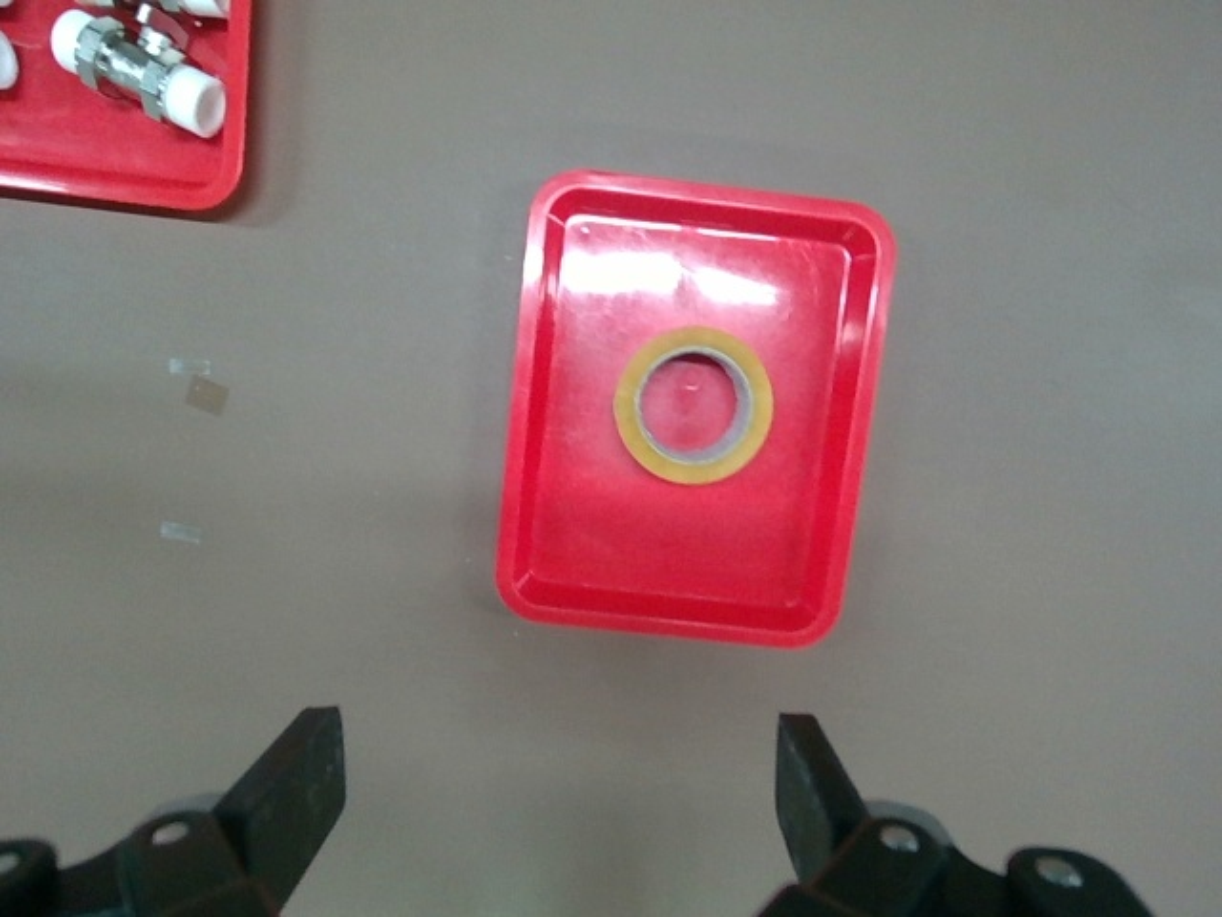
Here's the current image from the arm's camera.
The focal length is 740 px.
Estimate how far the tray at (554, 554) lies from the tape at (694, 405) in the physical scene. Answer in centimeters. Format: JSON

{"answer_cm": 15.9}

